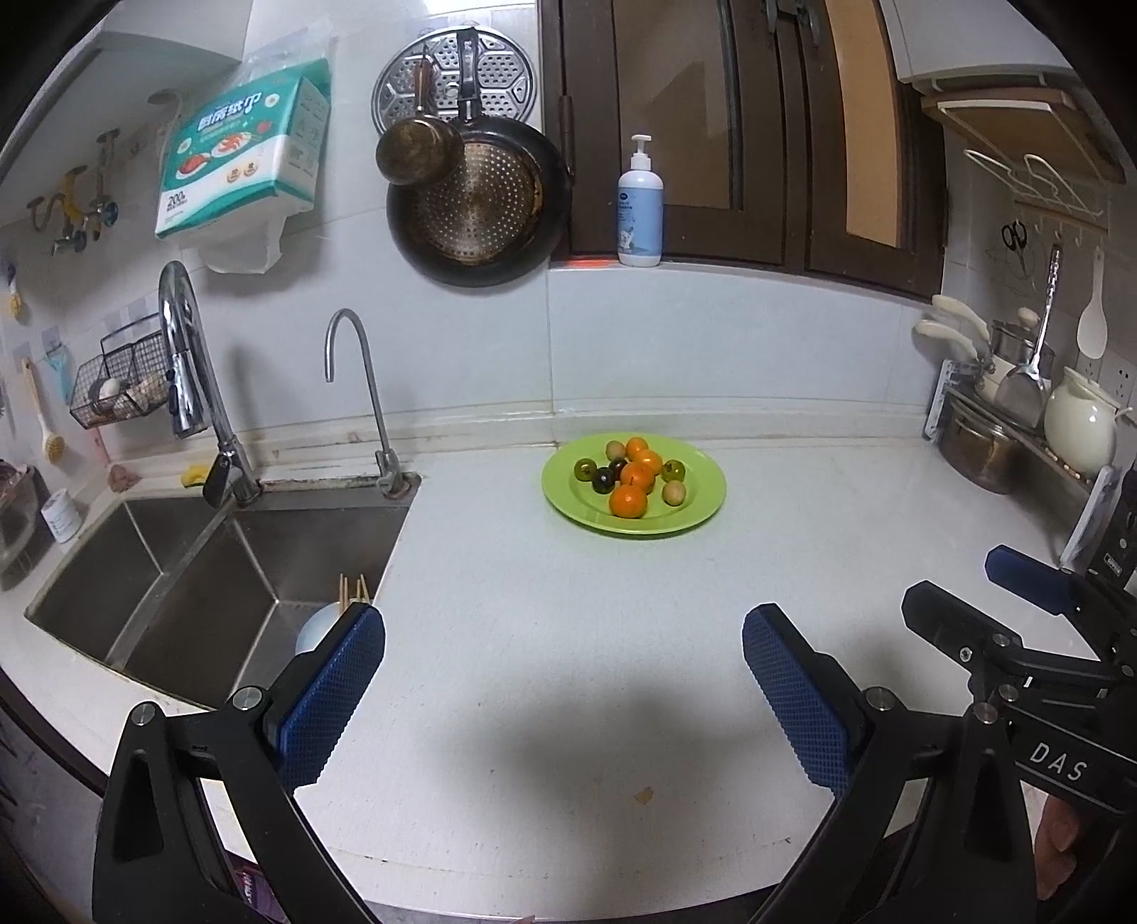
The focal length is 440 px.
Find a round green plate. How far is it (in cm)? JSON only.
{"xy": [693, 509], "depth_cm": 46.9}
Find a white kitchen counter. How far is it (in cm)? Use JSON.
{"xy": [569, 676], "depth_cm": 31.5}
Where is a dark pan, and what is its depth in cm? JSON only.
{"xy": [477, 206], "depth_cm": 42.7}
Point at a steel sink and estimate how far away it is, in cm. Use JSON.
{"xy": [214, 569], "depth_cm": 49.2}
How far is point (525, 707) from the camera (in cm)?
29.1
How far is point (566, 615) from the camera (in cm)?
36.9
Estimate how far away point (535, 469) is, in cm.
58.0
